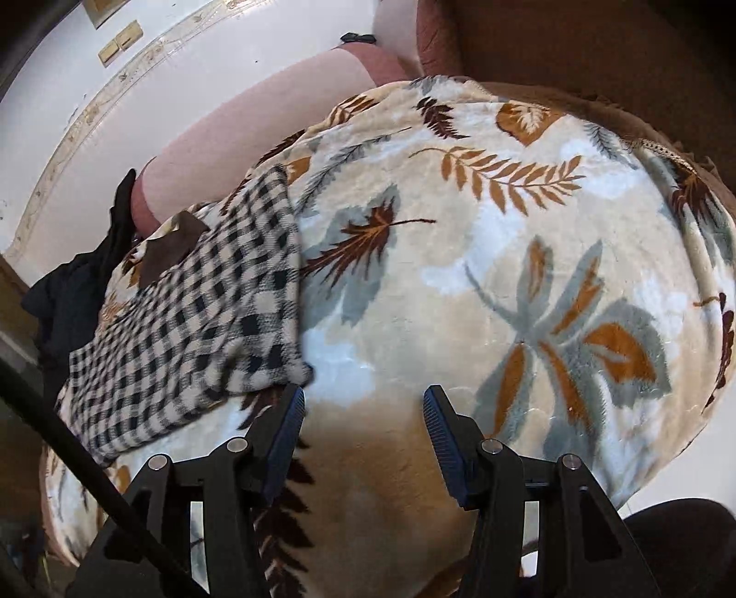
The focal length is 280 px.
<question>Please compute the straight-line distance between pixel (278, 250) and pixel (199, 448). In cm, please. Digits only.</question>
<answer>17.4</answer>
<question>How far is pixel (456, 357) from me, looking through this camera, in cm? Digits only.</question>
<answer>14.7</answer>
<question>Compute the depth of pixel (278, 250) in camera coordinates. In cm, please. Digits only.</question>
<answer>22.5</answer>
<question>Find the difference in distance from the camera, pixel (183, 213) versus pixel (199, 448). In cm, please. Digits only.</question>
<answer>23.0</answer>
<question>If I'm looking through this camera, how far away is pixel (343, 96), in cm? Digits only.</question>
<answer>51.0</answer>
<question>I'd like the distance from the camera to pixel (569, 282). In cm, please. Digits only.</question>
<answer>14.1</answer>
